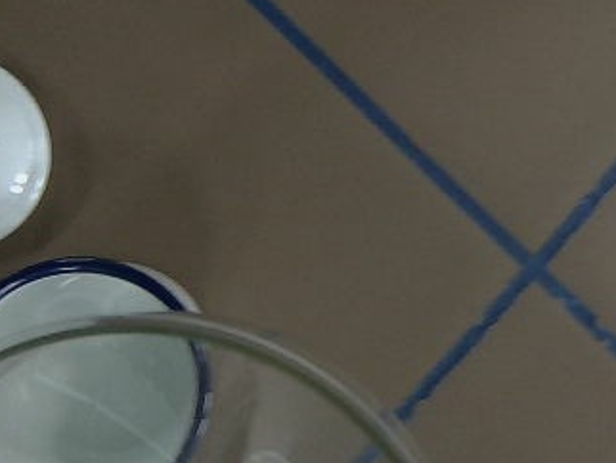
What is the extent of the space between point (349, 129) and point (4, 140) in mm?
182

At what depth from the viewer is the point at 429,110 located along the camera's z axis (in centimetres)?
50.5

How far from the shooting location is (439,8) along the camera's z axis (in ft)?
1.658

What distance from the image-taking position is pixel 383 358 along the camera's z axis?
0.506m

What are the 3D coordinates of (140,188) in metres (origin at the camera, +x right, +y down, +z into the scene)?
(-0.091, -0.024, 0.499)

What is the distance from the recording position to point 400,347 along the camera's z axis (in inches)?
19.92

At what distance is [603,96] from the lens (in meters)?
0.510

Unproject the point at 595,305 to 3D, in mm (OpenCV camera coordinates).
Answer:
(168, 44, 511)

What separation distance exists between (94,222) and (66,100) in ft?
0.225

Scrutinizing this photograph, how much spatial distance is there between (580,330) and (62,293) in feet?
0.940

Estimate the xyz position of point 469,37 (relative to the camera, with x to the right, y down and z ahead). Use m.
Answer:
(0.094, -0.113, 0.506)

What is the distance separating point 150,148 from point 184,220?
0.145ft

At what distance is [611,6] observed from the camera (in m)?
0.510

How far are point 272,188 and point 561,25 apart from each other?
19.6cm

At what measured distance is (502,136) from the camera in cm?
50.8

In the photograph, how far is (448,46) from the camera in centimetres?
50.6

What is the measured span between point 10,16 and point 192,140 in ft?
0.388

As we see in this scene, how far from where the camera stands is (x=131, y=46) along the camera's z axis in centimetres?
49.7
